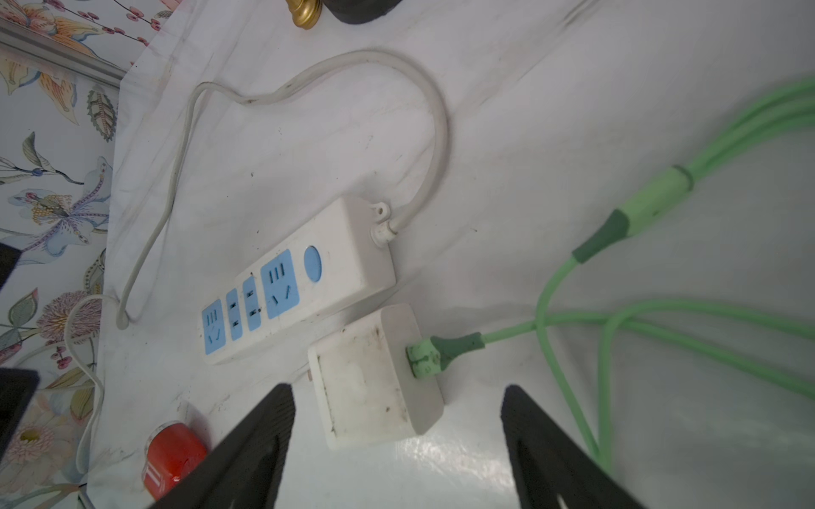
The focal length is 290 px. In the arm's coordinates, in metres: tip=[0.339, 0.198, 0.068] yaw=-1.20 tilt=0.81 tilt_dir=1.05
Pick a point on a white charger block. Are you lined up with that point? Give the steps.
White charger block: at (375, 379)
Going straight down, the gripper lands at: (463, 367)
Gap right in the picture ≈ -0.029 m
Gap up in the picture ≈ -0.002 m
Picture right, in the arm's axes = (cos(yaw), sin(yaw)) = (cos(-1.20), sin(-1.20)) = (0.362, -0.932)
Picture up, in the arm's axes = (-sin(yaw), cos(yaw)) = (0.932, 0.362)
Move = gap right * picture right + gap up * picture up = -0.029 * (0.362, -0.932) + (-0.002) * (0.932, 0.362) = (-0.012, 0.026) m
New position = tip + move = (0.339, 0.198) + (-0.012, 0.026) = (0.327, 0.224) m
Length of the move = sqrt((-0.012)^2 + 0.026^2) = 0.029 m
Lined up (within 0.02 m)? 0.029 >= 0.02, so no
